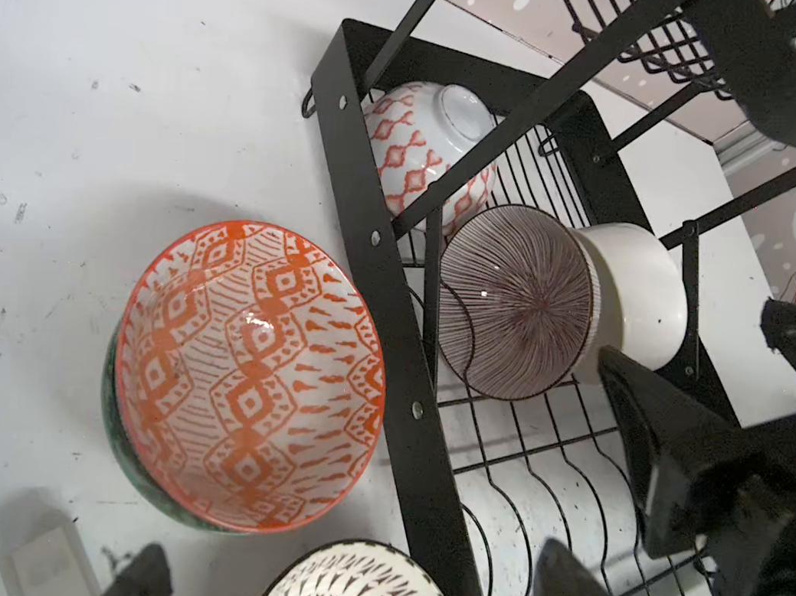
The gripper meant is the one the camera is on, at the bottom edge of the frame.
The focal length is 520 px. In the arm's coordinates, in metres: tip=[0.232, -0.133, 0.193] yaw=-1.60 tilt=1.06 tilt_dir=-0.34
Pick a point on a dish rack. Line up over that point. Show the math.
Dish rack: at (738, 17)
Spot straight below the gripper: (152, 577)
Offset right in the picture ≈ 0.106 m
Offset up in the picture ≈ 0.139 m
Picture right, in the arm's axes = (cos(yaw), sin(yaw)) = (cos(-1.60), sin(-1.60)) = (-0.029, -1.000)
Picture up, in the arm's axes = (-sin(yaw), cos(yaw)) = (1.000, -0.029)
Move = offset right × picture right + offset up × picture up = 0.106 × (-0.029, -1.000) + 0.139 × (1.000, -0.029) = (0.136, -0.110) m
New position = tip + move = (0.232, -0.133) + (0.136, -0.110) = (0.368, -0.243) m
Distance to move = √(0.136² + (-0.110)²) = 0.175 m
Lined up before moving (within 0.02 m)? 0.175 ≥ 0.02, so no
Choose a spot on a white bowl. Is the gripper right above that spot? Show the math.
White bowl: at (641, 288)
Spot straight below the gripper: (152, 577)
Offset right in the picture ≈ 0.256 m
Offset up in the picture ≈ 0.149 m
Picture right, in the arm's axes = (cos(yaw), sin(yaw)) = (cos(-1.60), sin(-1.60)) = (-0.029, -1.000)
Picture up, in the arm's axes = (-sin(yaw), cos(yaw)) = (1.000, -0.029)
Move = offset right × picture right + offset up × picture up = 0.256 × (-0.029, -1.000) + 0.149 × (1.000, -0.029) = (0.142, -0.260) m
New position = tip + move = (0.232, -0.133) + (0.142, -0.260) = (0.374, -0.393) m
Distance to move = √(0.142² + (-0.260)²) = 0.296 m
Lined up (within 0.02 m)? 0.296 ≥ 0.02, so no
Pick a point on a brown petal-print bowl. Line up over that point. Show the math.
Brown petal-print bowl: at (519, 281)
Spot straight below the gripper: (152, 577)
Offset right in the picture ≈ 0.206 m
Offset up in the picture ≈ 0.166 m
Picture right, in the arm's axes = (cos(yaw), sin(yaw)) = (cos(-1.60), sin(-1.60)) = (-0.029, -1.000)
Picture up, in the arm's axes = (-sin(yaw), cos(yaw)) = (1.000, -0.029)
Move = offset right × picture right + offset up × picture up = 0.206 × (-0.029, -1.000) + 0.166 × (1.000, -0.029) = (0.160, -0.211) m
New position = tip + move = (0.232, -0.133) + (0.160, -0.211) = (0.392, -0.344) m
Distance to move = √(0.160² + (-0.211)²) = 0.265 m
Lined up before moving (within 0.02 m)? 0.265 ≥ 0.02, so no
